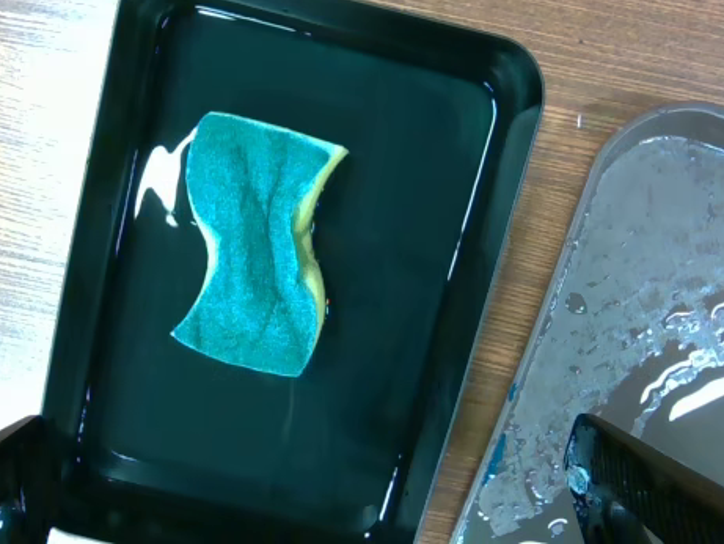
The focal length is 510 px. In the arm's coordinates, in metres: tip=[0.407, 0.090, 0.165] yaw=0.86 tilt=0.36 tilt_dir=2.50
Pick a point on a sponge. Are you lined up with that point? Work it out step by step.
Sponge: pixel (261, 165)
Where the gripper would land: (319, 305)
Offset right in the image ≈ -0.027 m
Offset up in the image ≈ 0.064 m
Image right, in the arm's axes = (cos(yaw), sin(yaw)) = (cos(0.86), sin(0.86)) = (0.652, 0.758)
Image up, in the arm's axes = (-sin(yaw), cos(yaw)) = (-0.758, 0.652)
Move = offset right × image right + offset up × image up = -0.027 × (0.652, 0.758) + 0.064 × (-0.758, 0.652) = (-0.066, 0.021) m
Goal = tip + move = (0.407, 0.090) + (-0.066, 0.021) = (0.341, 0.111) m
Length of the move = √((-0.066)² + 0.021²) = 0.069 m
Lined up (within 0.02 m)? 0.069 ≥ 0.02, so no
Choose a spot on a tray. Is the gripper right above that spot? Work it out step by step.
Tray: pixel (220, 452)
Where the gripper would land: (319, 305)
Offset right in the image ≈ -0.053 m
Offset up in the image ≈ -0.088 m
Image right, in the arm's axes = (cos(yaw), sin(yaw)) = (cos(0.86), sin(0.86)) = (0.652, 0.758)
Image up, in the arm's axes = (-sin(yaw), cos(yaw)) = (-0.758, 0.652)
Move = offset right × image right + offset up × image up = -0.053 × (0.652, 0.758) + (-0.088) × (-0.758, 0.652) = (0.032, -0.098) m
Goal = tip + move = (0.407, 0.090) + (0.032, -0.098) = (0.439, -0.008) m
Length of the move = √(0.032² + (-0.098)²) = 0.103 m
Lined up (within 0.02 m)? 0.103 ≥ 0.02, so no
